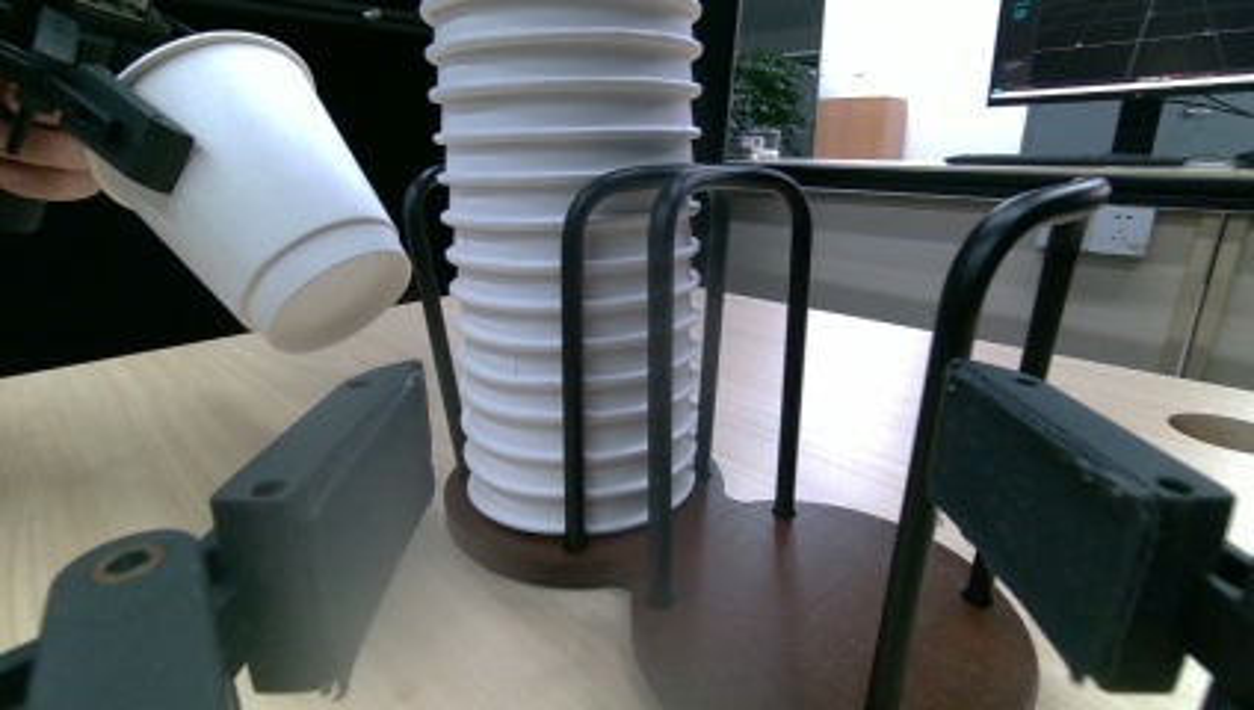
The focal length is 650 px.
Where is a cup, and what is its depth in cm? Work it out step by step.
Pixel: (273, 220)
Endpoints: (183, 261), (328, 116)
Size in the image = sqrt((328 - 183)^2 + (261 - 116)^2) = 205 px
Real size ≈ 7.3 cm
Depth = focal length * real size / size in the image = 650 * 7.3 / 205 = 23.1 cm
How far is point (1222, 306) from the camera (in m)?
1.113
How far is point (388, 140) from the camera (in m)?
1.258
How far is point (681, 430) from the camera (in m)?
0.216
